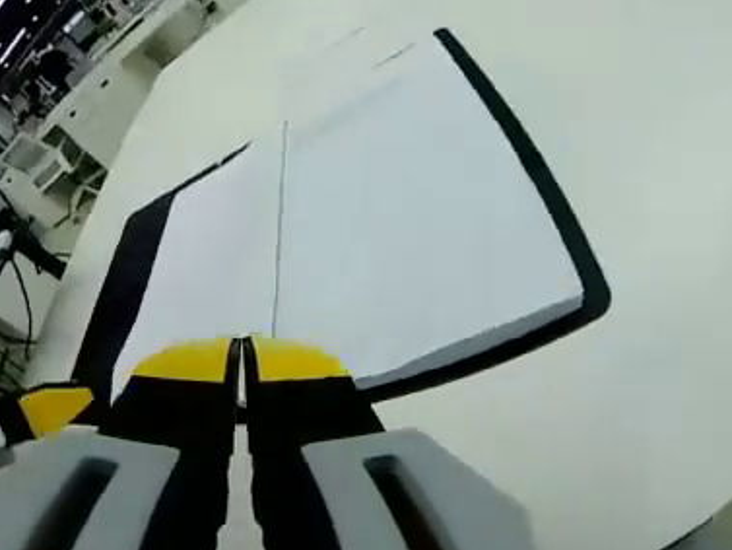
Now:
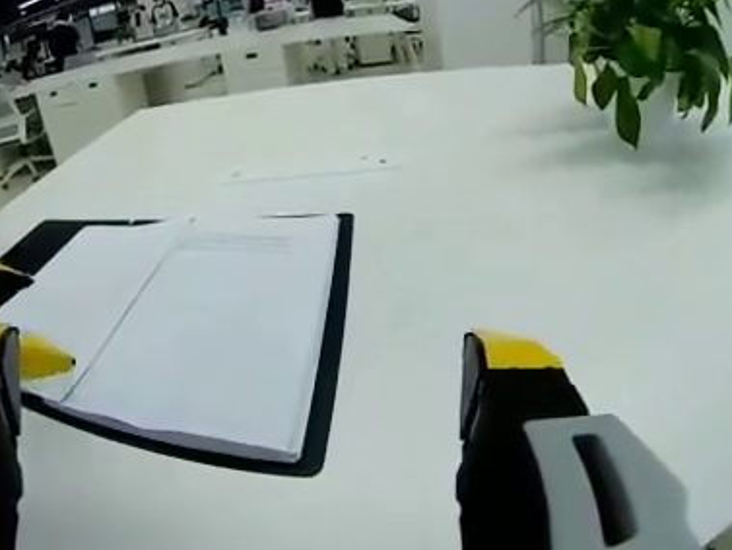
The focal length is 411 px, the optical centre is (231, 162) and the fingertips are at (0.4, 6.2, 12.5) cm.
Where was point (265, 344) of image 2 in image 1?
[460, 190]
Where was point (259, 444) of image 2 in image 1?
[537, 308]
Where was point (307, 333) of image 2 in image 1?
[495, 152]
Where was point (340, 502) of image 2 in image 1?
[653, 317]
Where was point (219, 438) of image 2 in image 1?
[488, 326]
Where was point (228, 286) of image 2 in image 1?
[372, 157]
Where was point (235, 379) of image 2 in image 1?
[458, 247]
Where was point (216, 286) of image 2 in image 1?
[360, 165]
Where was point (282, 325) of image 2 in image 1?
[462, 159]
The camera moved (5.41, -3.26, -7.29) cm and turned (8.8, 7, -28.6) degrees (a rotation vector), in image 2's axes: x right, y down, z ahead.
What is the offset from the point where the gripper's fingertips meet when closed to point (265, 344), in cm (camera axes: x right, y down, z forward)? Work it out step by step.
Same point in image 1: (460, 190)
Lens distortion: too large to triangulate
Estimated depth ≈ 29.9 cm
Right of the camera ≈ 2.6 cm
Down from the camera ≈ 14.3 cm
From the fingertips = (right, down, depth) − fingertips = (2.6, 14.3, 29.9) − (0.4, 6.2, 12.5) = (2.2, 8.1, 17.4) cm
Would the fingertips close on that exact spot? no
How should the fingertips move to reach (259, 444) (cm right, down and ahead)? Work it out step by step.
Same point in image 1: (537, 308)
Lens distortion: too large to triangulate
Estimated depth ≈ 21.4 cm
Right of the camera ≈ 1.7 cm
Down from the camera ≈ 17.7 cm
From the fingertips = (right, down, depth) − fingertips = (1.7, 17.7, 21.4) − (0.4, 6.2, 12.5) = (1.3, 11.5, 8.9) cm
Would the fingertips close on that exact spot? no
